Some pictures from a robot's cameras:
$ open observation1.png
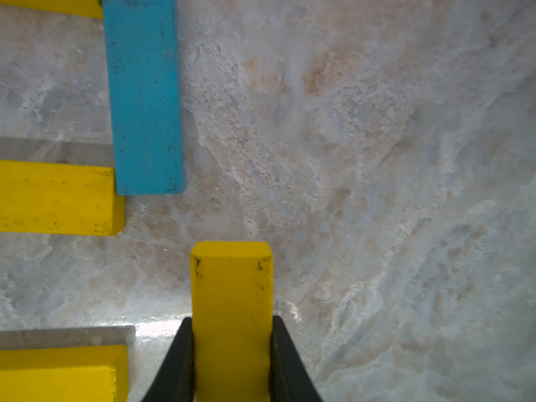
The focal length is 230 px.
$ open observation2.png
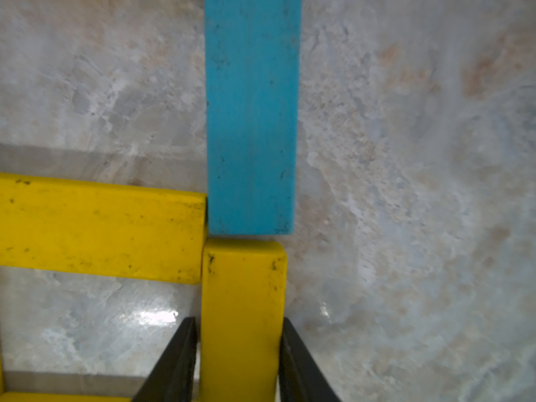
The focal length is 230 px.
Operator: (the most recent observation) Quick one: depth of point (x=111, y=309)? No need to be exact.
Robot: 9 cm
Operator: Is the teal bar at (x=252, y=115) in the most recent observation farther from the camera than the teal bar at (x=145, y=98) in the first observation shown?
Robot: no
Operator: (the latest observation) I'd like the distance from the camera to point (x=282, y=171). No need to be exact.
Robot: 8 cm
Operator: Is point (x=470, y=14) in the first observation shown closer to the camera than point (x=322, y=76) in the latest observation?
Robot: no
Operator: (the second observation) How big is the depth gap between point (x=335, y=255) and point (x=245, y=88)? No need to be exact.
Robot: 3 cm
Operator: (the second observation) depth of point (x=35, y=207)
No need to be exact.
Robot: 7 cm
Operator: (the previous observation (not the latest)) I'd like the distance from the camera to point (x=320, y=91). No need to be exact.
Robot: 13 cm
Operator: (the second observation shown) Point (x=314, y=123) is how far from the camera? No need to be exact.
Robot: 9 cm
